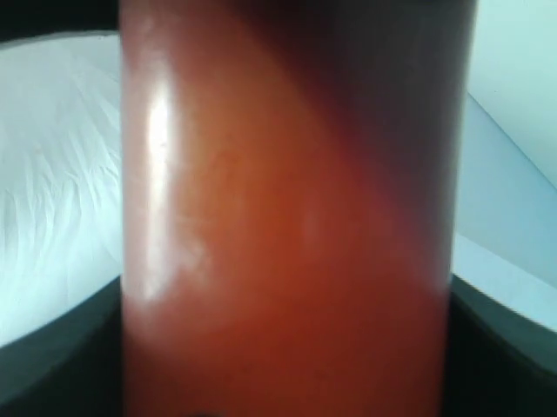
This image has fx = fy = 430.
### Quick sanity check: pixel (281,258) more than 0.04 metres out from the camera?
Yes

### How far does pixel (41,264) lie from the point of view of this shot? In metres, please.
0.301 metres

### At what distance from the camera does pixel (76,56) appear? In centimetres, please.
30.8 centimetres

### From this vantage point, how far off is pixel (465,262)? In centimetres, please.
33.3 centimetres

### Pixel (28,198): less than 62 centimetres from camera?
Yes

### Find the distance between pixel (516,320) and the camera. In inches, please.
3.3 inches

